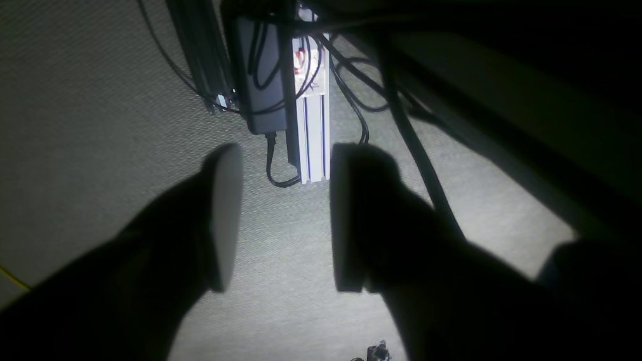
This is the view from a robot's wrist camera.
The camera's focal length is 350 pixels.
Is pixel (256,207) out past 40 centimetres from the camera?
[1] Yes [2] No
1

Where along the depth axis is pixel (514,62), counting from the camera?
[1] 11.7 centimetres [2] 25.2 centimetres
1

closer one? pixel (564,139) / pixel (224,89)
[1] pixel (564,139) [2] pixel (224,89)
1

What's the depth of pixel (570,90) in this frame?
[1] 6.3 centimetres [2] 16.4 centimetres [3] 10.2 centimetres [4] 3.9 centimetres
3

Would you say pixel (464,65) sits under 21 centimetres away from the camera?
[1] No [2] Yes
2

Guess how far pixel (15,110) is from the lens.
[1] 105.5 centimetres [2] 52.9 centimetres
2

